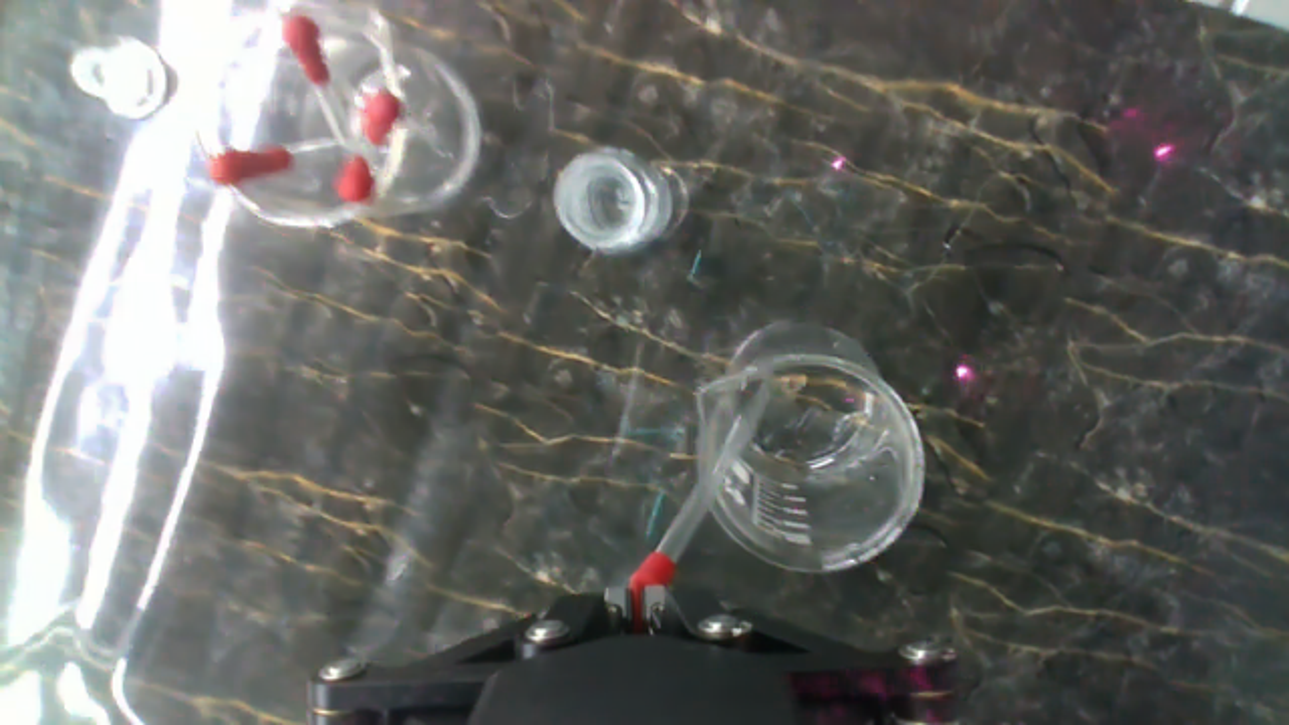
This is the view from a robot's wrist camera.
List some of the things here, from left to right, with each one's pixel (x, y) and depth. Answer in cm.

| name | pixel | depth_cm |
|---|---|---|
| clear glass beaker | [260, 99] | 45.8 |
| clear glass beaker | [830, 474] | 45.0 |

